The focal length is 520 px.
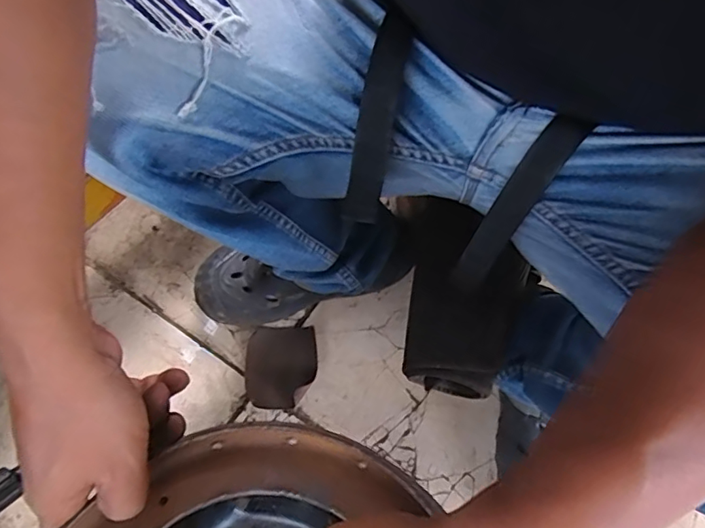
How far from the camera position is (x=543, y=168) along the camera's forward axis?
344 millimetres

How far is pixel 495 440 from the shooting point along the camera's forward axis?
0.608 metres

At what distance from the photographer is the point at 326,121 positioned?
0.354 meters

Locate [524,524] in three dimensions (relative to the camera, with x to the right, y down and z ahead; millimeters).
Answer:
(60, 92, 182)

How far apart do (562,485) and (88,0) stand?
31.2cm

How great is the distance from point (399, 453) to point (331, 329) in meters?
0.171

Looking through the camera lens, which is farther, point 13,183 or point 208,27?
point 208,27

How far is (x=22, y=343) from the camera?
0.771 feet

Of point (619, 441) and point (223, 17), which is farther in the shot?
point (223, 17)

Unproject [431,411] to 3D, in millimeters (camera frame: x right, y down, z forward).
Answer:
(96, 179, 628)

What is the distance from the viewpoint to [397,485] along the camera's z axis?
30.4 cm

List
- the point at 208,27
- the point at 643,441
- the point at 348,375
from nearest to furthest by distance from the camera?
the point at 643,441
the point at 208,27
the point at 348,375

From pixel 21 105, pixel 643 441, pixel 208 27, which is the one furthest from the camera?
pixel 208 27

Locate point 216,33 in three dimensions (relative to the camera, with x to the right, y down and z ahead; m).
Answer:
(-0.084, -0.142, 0.317)

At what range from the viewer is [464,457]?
0.608m

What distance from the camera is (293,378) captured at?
2.085 feet

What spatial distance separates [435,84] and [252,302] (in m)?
0.372

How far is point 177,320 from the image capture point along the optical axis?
2.224 feet

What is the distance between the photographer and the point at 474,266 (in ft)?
1.367

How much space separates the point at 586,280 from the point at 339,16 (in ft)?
0.816

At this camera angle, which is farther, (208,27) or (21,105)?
(208,27)

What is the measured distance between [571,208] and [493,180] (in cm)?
6.1

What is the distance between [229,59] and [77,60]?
94mm
